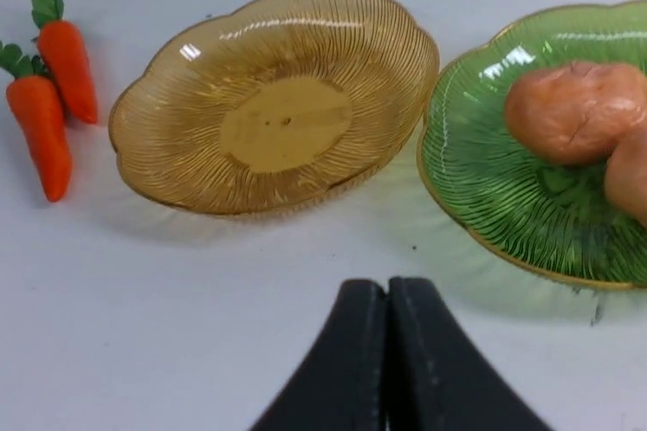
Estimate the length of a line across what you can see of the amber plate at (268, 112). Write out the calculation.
Actual span ≈ 23.7 cm
Opposite edges: (119, 170), (432, 40)
Span in the image = √((432 - 119)² + (170 - 40)²) = 339 px
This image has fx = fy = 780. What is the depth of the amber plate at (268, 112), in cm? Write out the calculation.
Distance = focal length · actual span / span in the image = 780 · 23.7 / 339 = 54.5 cm
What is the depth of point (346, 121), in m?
0.565
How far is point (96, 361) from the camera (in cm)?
48.3
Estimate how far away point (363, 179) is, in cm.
51.4
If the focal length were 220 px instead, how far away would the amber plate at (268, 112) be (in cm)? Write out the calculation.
Distance = focal length · actual span / span in the image = 220 · 23.7 / 339 = 15.4 cm
